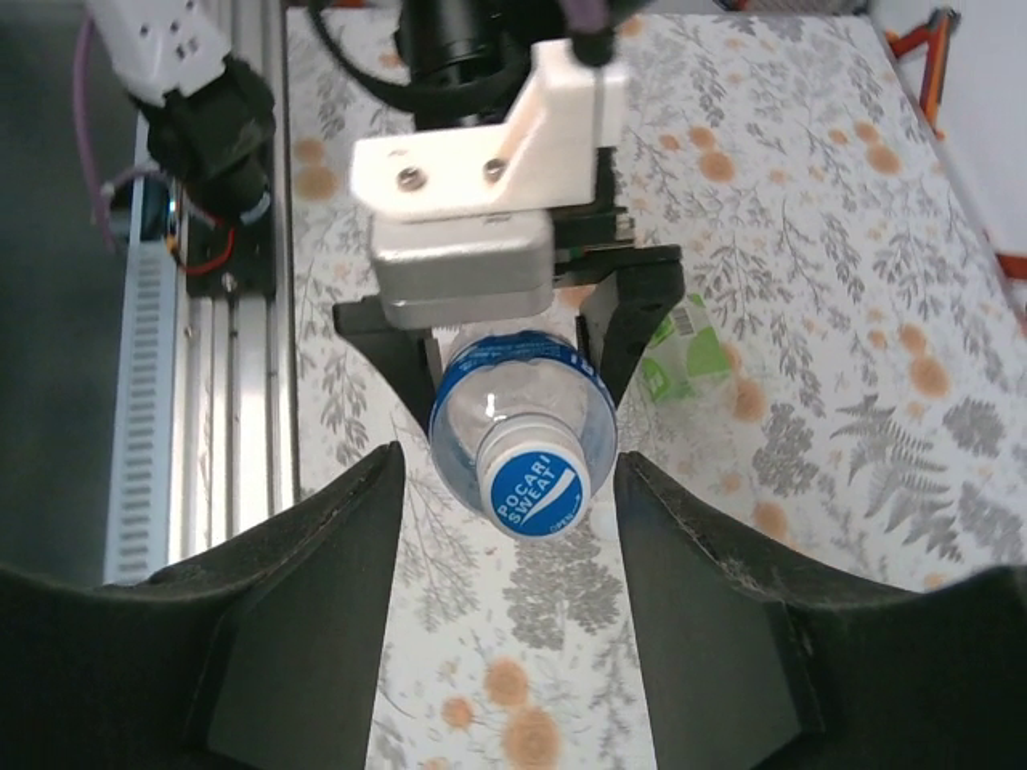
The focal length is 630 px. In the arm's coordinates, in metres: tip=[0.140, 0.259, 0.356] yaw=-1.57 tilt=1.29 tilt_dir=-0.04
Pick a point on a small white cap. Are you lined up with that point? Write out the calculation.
Small white cap: at (533, 472)
Where the gripper would land if lowered straight down: (501, 481)
Offset right in the image ~ 0.008 m
Offset up in the image ~ 0.002 m
Image right, in the arm's axes = (cos(yaw), sin(yaw)) = (cos(-1.57), sin(-1.57)) = (0.001, -1.000)
Image up, in the arm's axes = (-sin(yaw), cos(yaw)) = (1.000, 0.001)
Move = offset right * image right + offset up * image up = 0.008 * (0.001, -1.000) + 0.002 * (1.000, 0.001) = (0.002, -0.008) m
Target = tip + move = (0.140, 0.259) + (0.002, -0.008) = (0.142, 0.251) m
Distance to move = sqrt(0.002**2 + (-0.008)**2) = 0.008 m
Lined up (within 0.02 m)? 0.008 < 0.02, so yes
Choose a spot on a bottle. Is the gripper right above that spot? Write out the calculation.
Bottle: at (522, 429)
Where the gripper would land if lowered straight down: (501, 481)
Offset right in the image ~ 0.006 m
Offset up in the image ~ 0.016 m
Image right, in the arm's axes = (cos(yaw), sin(yaw)) = (cos(-1.57), sin(-1.57)) = (0.001, -1.000)
Image up, in the arm's axes = (-sin(yaw), cos(yaw)) = (1.000, 0.001)
Move = offset right * image right + offset up * image up = 0.006 * (0.001, -1.000) + 0.016 * (1.000, 0.001) = (0.016, -0.006) m
Target = tip + move = (0.140, 0.259) + (0.016, -0.006) = (0.156, 0.253) m
Distance to move = sqrt(0.016**2 + (-0.006)**2) = 0.017 m
Lined up (within 0.02 m)? 0.017 < 0.02, so yes
